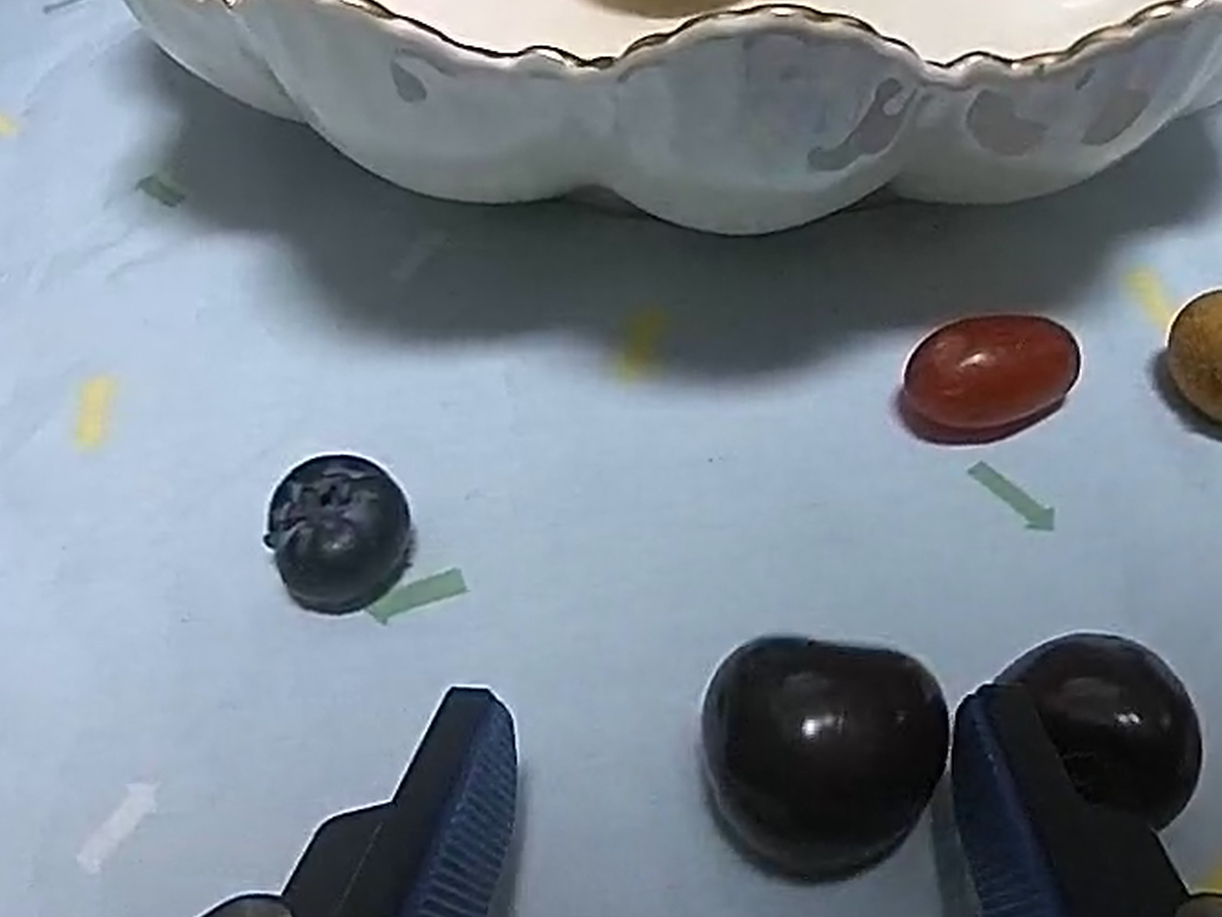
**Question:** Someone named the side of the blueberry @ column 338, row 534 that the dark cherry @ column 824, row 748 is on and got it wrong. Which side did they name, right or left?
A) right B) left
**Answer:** B)

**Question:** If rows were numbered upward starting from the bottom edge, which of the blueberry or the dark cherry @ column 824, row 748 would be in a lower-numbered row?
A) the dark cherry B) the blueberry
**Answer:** A)

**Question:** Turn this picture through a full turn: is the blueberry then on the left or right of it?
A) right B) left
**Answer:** B)

